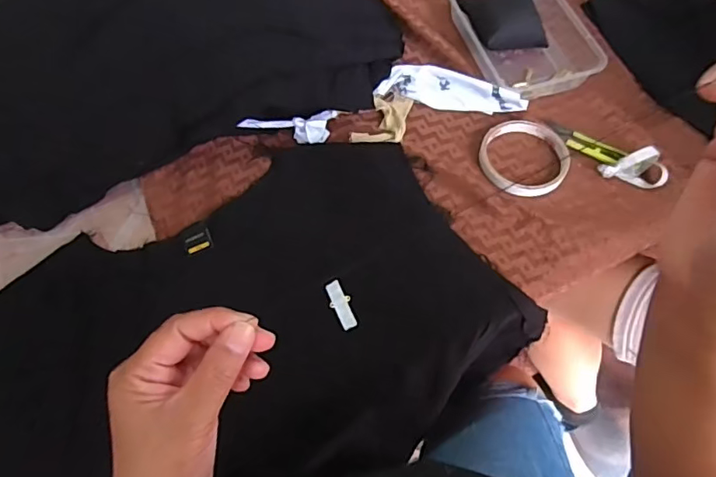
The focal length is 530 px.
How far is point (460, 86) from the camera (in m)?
0.54
